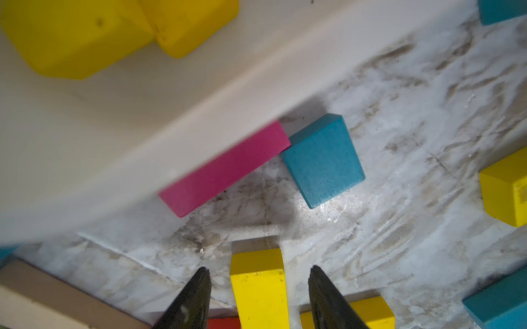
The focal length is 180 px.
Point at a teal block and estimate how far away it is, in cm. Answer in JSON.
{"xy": [321, 159], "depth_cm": 7.7}
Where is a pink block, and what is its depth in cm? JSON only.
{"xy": [205, 182], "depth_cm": 7.8}
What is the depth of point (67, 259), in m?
0.104
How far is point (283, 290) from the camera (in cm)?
10.1
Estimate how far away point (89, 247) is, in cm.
10.2
